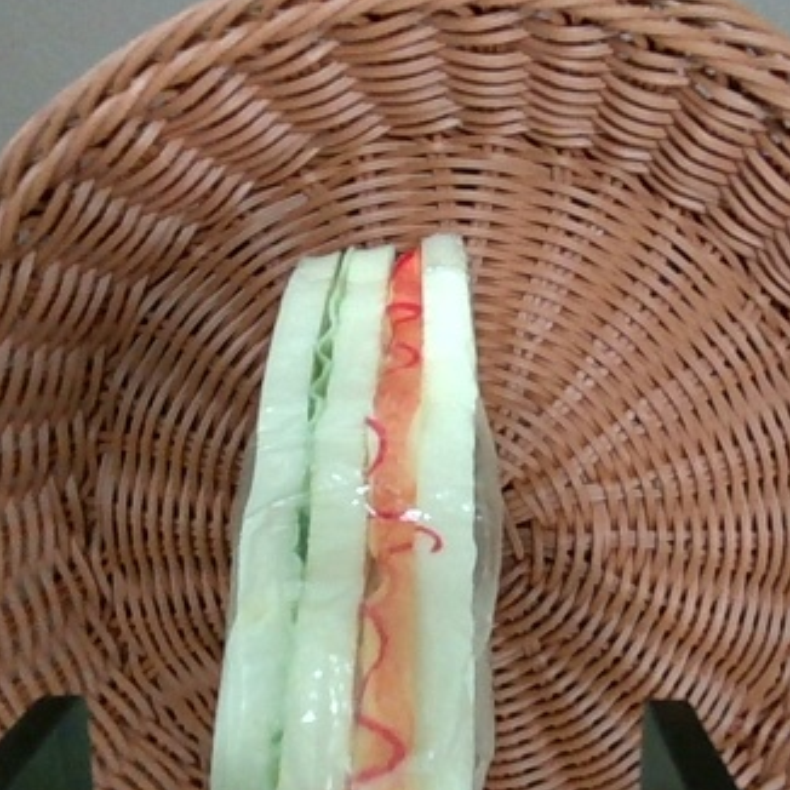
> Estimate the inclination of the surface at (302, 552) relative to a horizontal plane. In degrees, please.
47 deg
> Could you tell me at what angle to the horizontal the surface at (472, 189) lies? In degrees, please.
4 deg
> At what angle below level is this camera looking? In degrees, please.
81 deg
